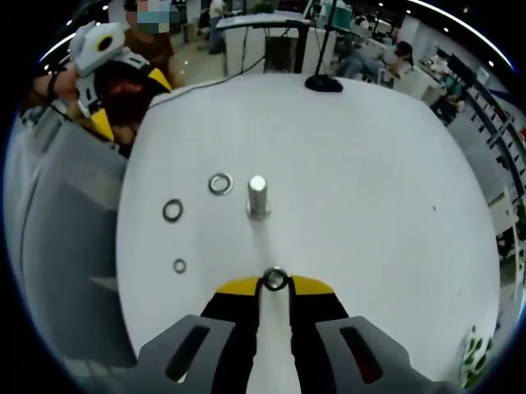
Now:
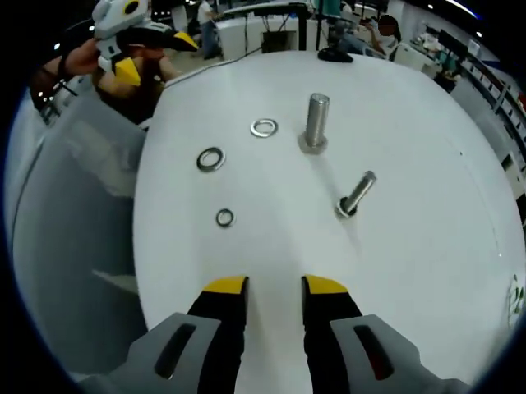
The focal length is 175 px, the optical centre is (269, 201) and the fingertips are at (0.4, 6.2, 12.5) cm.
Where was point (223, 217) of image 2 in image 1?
[179, 266]
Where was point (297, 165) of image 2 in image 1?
[242, 227]
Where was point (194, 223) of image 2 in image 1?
[158, 264]
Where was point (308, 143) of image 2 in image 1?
[252, 212]
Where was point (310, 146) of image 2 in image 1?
[253, 215]
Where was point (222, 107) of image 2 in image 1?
[190, 149]
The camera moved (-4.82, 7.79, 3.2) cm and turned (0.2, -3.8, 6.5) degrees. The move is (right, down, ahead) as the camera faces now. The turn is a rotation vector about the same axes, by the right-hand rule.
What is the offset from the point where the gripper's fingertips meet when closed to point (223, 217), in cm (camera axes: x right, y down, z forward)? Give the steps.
Same point in image 1: (179, 266)
Lens distortion: too large to triangulate
Depth by eye ≈ 16.2 cm
Right of the camera = (x - centre x) · depth / focal length = (223 - 269) · 16.2 / 175 = -4.3 cm
Down from the camera = (y - centre y) · depth / focal length = (217 - 201) · 16.2 / 175 = 1.5 cm
From the fingertips = (right, down, depth) - fingertips = (-4.3, 1.5, 16.2) - (0.4, 6.2, 12.5) = (-4.7, -4.7, 3.7) cm
Would the fingertips close on that exact spot? no
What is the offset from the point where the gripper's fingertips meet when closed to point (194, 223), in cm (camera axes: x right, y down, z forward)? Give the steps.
Same point in image 1: (158, 264)
Lens distortion: too large to triangulate
Depth by eye ≈ 16.1 cm
Right of the camera ≈ -7.4 cm
Down from the camera ≈ 2.2 cm
From the fingertips = (right, down, depth) - fingertips = (-7.4, 2.2, 16.1) - (0.4, 6.2, 12.5) = (-7.8, -4.0, 3.6) cm
Would the fingertips close on that exact spot? no
